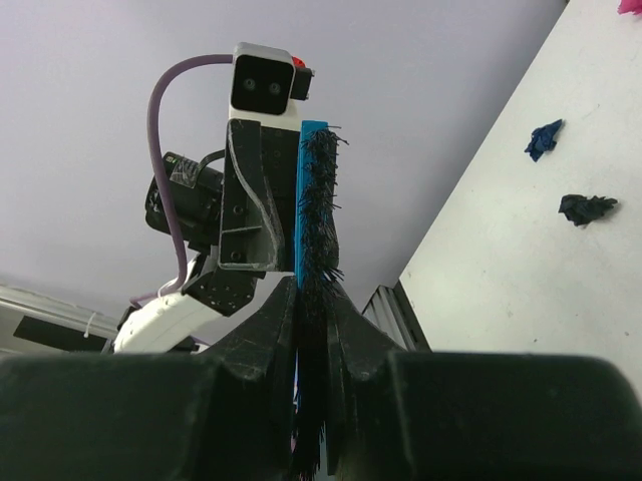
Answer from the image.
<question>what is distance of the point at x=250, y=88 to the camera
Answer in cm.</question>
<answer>28.3cm</answer>
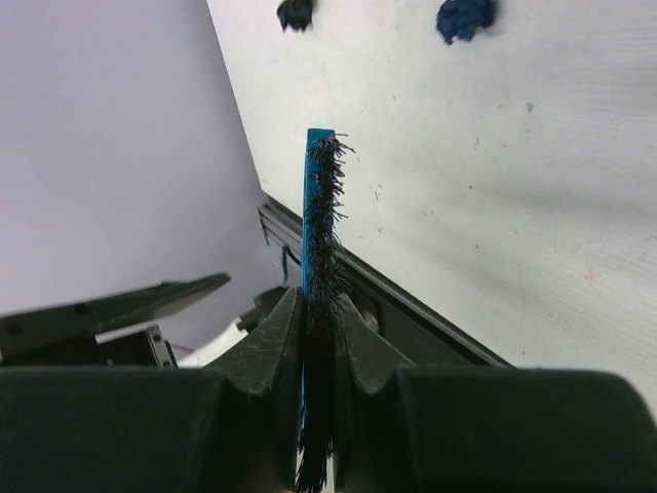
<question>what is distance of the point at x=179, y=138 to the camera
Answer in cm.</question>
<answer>68.9cm</answer>
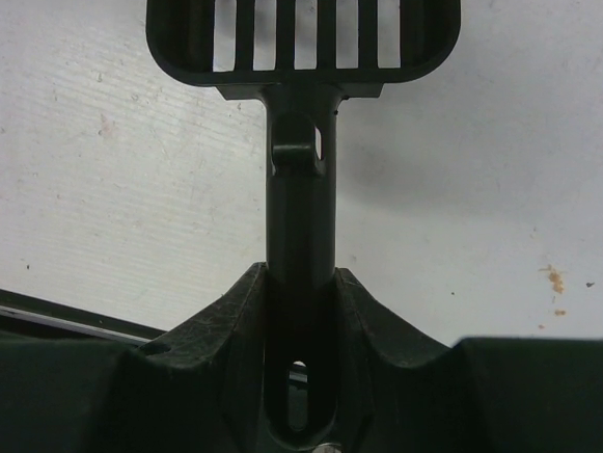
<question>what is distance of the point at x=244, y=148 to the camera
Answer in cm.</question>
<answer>20.5cm</answer>
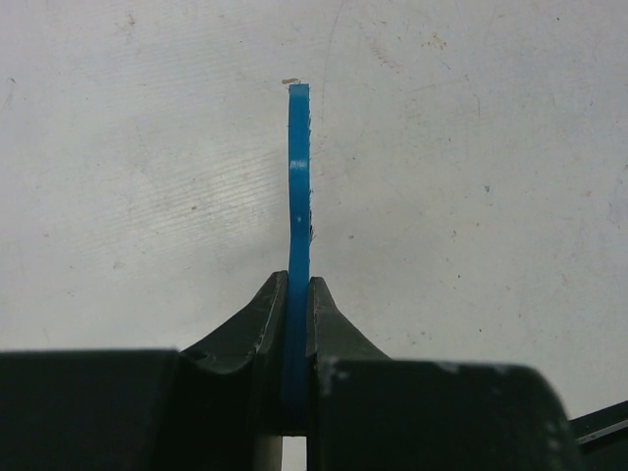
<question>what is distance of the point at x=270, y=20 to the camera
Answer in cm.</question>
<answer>29.7cm</answer>
